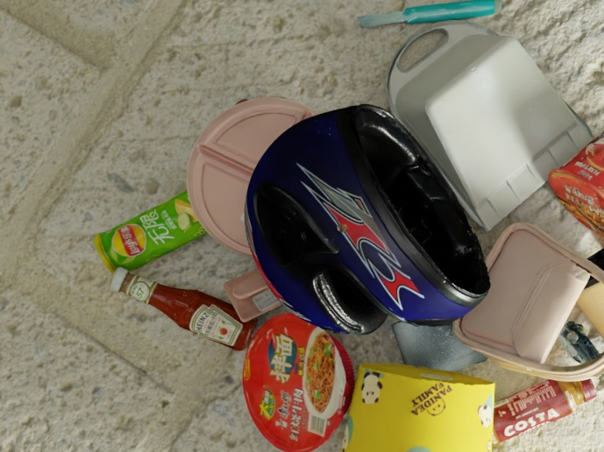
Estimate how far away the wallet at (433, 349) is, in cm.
117.2
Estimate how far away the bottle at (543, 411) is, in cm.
114.8
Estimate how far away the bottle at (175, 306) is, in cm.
113.3
